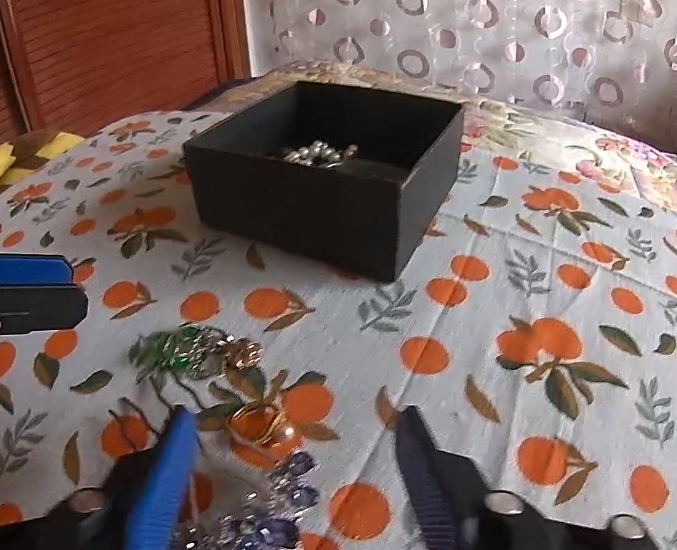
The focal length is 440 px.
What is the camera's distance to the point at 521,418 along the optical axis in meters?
0.159

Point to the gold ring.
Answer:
(258, 422)

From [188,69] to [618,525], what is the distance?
1379 mm

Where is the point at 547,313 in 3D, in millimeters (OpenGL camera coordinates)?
(105, -17, -203)

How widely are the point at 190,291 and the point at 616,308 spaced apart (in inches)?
8.98

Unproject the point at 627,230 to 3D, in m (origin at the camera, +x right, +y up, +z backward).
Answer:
(0.204, 0.034, -0.261)

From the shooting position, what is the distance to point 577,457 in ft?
0.470

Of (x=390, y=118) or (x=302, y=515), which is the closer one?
(x=302, y=515)

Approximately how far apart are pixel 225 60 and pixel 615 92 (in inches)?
65.89

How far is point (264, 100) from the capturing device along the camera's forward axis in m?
0.280

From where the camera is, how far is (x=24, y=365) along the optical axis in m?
0.178

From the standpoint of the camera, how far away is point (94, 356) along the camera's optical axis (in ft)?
0.605

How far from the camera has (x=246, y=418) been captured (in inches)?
6.38

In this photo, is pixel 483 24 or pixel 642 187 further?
pixel 483 24

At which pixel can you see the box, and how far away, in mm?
(327, 197), 203 mm

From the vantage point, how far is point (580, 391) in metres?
0.167

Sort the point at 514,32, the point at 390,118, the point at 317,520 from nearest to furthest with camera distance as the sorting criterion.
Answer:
the point at 317,520 → the point at 390,118 → the point at 514,32

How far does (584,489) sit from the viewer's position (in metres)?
0.133

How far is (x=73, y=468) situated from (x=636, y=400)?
0.797ft
